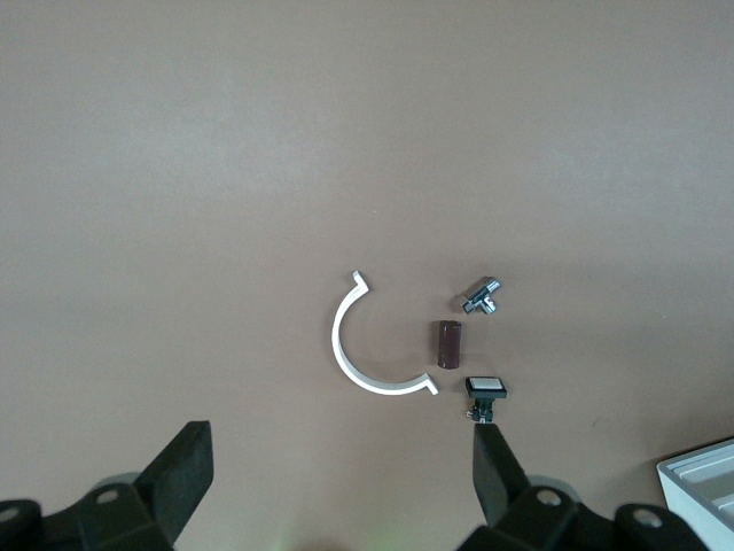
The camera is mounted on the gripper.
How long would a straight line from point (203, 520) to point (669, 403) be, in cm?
71

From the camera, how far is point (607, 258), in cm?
60

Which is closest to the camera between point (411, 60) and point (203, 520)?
point (411, 60)

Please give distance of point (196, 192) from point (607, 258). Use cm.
56

